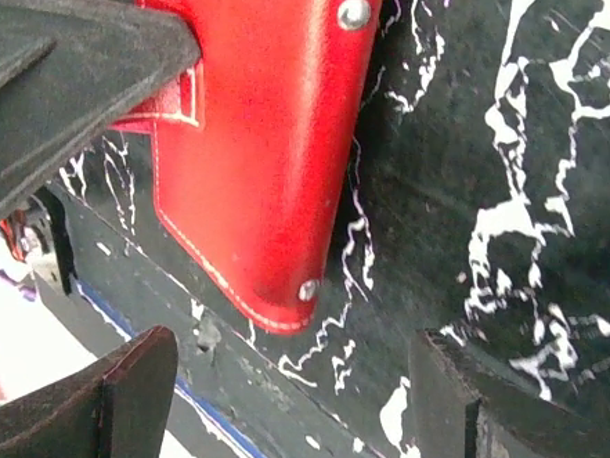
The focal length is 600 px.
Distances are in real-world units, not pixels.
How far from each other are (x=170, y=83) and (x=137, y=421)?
3.73 inches

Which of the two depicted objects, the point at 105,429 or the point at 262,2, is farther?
the point at 262,2

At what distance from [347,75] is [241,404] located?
7.09 inches

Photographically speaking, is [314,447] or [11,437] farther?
[314,447]

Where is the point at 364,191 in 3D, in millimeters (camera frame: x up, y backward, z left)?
(10, -162, -16)

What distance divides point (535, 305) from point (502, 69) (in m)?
0.053

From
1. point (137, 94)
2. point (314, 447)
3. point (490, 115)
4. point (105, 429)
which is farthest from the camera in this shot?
point (314, 447)

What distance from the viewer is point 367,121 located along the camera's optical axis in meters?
0.152

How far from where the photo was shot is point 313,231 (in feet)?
0.494

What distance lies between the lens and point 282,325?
16.7cm

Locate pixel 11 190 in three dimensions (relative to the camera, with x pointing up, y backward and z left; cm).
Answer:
(0.9, -15.0, 7.2)

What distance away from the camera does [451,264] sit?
5.89 inches

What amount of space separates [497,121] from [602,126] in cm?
2.2

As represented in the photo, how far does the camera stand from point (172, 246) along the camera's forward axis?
25.0 cm

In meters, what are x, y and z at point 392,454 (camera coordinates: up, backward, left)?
(-0.077, -0.198, -0.030)

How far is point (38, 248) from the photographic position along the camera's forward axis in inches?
14.26

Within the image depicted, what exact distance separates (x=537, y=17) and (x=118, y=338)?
0.287 m

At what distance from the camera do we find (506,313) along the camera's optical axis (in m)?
0.143

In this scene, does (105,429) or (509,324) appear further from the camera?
(509,324)

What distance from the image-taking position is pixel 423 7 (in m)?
0.130

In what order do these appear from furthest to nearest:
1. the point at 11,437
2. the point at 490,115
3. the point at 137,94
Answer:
the point at 137,94 > the point at 490,115 > the point at 11,437

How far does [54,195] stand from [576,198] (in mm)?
286

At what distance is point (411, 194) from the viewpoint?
5.93 inches
